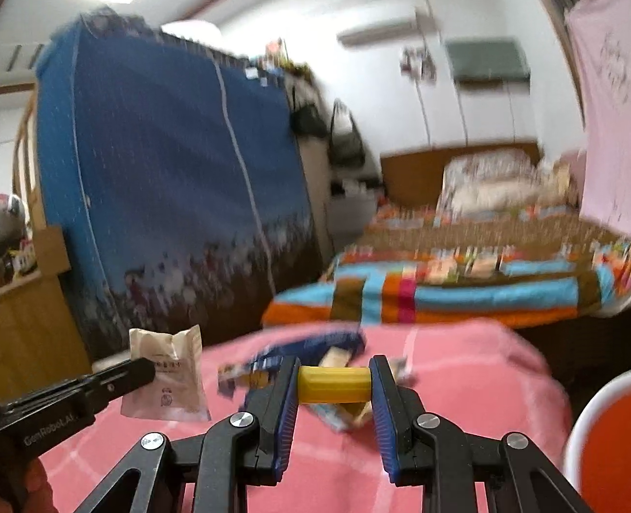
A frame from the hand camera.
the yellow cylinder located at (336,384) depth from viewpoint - 109 mm.
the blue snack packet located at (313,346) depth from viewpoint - 270 mm.
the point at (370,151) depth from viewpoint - 2602 mm.
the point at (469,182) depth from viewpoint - 1876 mm.
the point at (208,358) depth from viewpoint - 371 mm.
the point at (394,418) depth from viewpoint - 76 mm.
